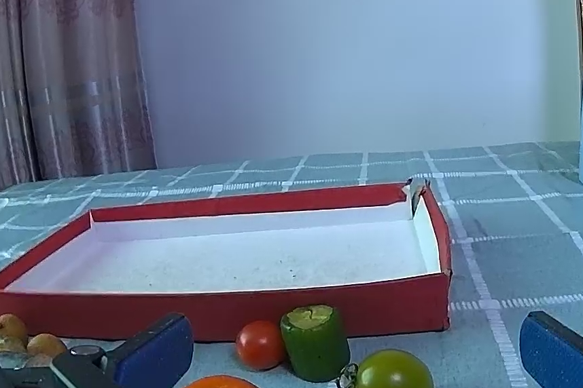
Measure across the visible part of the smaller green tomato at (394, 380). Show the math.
Physical size ≈ 3.3 cm
Opposite edges: (354, 376), (433, 385)
Apparent size = √((433 - 354)² + (385 - 376)²) = 80 px
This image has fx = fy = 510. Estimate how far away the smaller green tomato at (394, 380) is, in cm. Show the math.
Distance = focal length × physical size / apparent size = 510 × 3.3 / 80 = 21.0 cm
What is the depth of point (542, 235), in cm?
40.0
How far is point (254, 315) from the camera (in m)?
0.266
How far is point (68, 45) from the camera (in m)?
1.197
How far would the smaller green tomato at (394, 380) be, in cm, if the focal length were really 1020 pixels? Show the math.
Distance = focal length × physical size / apparent size = 1020 × 3.3 / 80 = 42.1 cm
